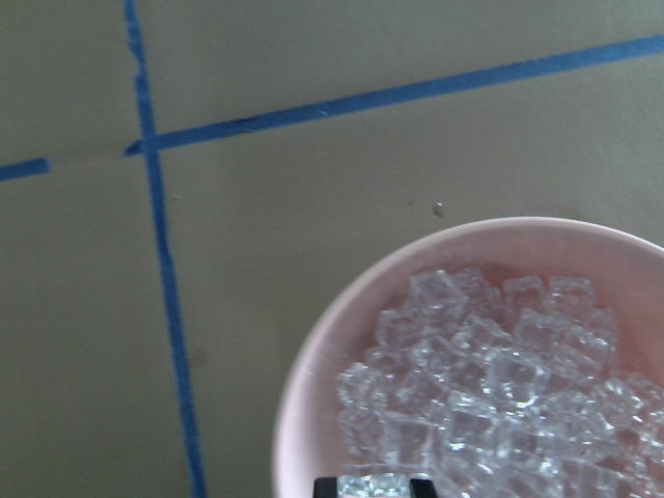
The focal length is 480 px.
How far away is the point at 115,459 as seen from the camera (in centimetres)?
30.5

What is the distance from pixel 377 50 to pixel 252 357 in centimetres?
20.4

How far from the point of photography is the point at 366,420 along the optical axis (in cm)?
24.5

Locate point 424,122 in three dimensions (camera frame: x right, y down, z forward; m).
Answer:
(0.055, -0.075, 0.289)

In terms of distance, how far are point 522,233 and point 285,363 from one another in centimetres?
16.2

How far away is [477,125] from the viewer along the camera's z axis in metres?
0.285

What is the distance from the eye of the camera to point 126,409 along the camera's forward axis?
0.305 m

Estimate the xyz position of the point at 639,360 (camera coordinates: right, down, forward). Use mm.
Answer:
(150, 55, 234)

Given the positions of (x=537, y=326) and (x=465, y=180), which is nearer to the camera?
(x=537, y=326)

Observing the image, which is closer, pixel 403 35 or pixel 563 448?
pixel 563 448

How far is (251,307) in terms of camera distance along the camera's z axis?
0.298 metres

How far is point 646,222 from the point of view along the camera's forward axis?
27.2cm

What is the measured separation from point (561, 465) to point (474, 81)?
8.39 inches

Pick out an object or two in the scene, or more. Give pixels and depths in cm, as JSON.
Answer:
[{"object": "ice", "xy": [492, 385], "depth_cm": 23.5}]

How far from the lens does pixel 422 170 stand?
0.946 ft

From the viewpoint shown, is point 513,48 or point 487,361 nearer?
point 487,361

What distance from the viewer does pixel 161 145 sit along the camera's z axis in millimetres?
309

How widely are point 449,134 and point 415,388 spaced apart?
0.488 feet
